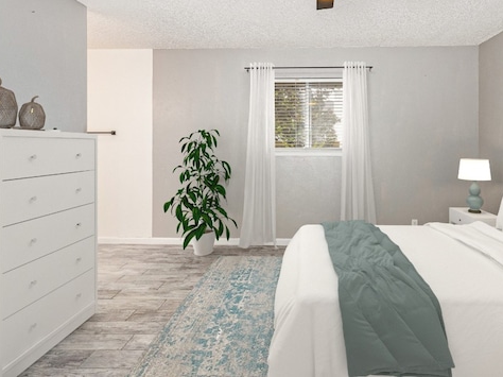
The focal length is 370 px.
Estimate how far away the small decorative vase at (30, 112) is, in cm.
229.9
